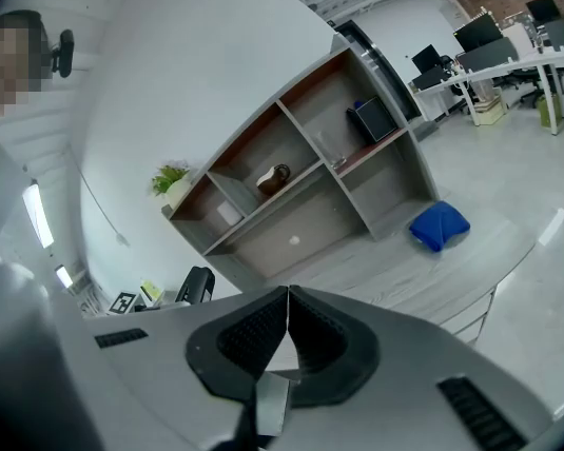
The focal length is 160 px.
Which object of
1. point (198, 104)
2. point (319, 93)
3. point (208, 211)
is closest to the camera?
point (319, 93)

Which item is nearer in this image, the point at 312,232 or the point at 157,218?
the point at 312,232

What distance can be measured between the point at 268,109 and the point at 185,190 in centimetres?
45.0

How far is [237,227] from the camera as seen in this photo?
0.567 m

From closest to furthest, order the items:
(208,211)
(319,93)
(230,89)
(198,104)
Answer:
(319,93)
(230,89)
(198,104)
(208,211)

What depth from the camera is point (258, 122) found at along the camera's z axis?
0.423 metres

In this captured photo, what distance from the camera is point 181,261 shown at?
1023 millimetres

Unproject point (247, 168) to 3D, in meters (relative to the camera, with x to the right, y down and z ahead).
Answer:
(-0.138, -0.222, 0.591)

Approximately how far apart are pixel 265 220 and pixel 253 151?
0.293 meters

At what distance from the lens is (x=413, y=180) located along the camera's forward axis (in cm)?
47.4

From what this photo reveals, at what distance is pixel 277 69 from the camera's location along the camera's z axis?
40.0 centimetres

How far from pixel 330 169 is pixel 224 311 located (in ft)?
1.396

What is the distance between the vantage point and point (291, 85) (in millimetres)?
324

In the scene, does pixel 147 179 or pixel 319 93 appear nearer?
pixel 319 93

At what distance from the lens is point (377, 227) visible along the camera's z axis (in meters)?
0.547

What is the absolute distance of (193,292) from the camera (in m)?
0.297

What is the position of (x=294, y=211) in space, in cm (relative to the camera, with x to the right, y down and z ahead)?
(5.1, -5.8, 64.6)

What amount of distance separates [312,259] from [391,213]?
38.6cm

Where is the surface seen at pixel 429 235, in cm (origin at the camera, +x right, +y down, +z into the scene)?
(37.0, 3.4, 31.0)

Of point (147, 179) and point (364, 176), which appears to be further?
point (147, 179)

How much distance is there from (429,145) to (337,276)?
2.961m

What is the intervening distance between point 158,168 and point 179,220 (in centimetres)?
32.9

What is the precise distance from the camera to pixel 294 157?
0.538 metres
